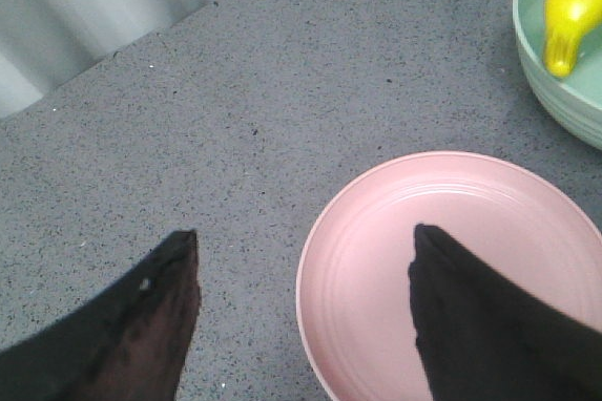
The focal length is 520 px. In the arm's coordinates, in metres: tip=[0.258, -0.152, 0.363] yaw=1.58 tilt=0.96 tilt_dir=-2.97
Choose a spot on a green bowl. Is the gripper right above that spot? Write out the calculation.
Green bowl: at (592, 102)
Where the gripper would land: below the picture
Gap right in the picture ≈ 0.138 m
Gap up in the picture ≈ 0.147 m
Picture right, in the arm's axes = (cos(yaw), sin(yaw)) = (cos(1.58), sin(1.58)) = (-0.009, 1.000)
Picture up, in the arm's axes = (-sin(yaw), cos(yaw)) = (-1.000, -0.009)
Move = gap right × picture right + gap up × picture up = 0.138 × (-0.009, 1.000) + 0.147 × (-1.000, -0.009) = (-0.148, 0.137) m
Goal = tip + move = (0.258, -0.152) + (-0.148, 0.137) = (0.110, -0.015) m
Distance to move = √((-0.148)² + 0.137²) = 0.202 m
Lined up (within 0.02 m)? 0.202 ≥ 0.02, so no
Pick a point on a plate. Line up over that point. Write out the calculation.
Plate: at (496, 207)
Where the gripper would land: below the picture
Gap right in the picture ≈ 0.094 m
Gap up in the picture ≈ 0.128 m
Picture right, in the arm's axes = (cos(yaw), sin(yaw)) = (cos(1.58), sin(1.58)) = (-0.009, 1.000)
Picture up, in the arm's axes = (-sin(yaw), cos(yaw)) = (-1.000, -0.009)
Move = gap right × picture right + gap up × picture up = 0.094 × (-0.009, 1.000) + 0.128 × (-1.000, -0.009) = (-0.129, 0.093) m
Goal = tip + move = (0.258, -0.152) + (-0.129, 0.093) = (0.129, -0.059) m
Distance to move = √((-0.129)² + 0.093²) = 0.159 m
Lined up already (within 0.02 m)? 0.159 ≥ 0.02, so no
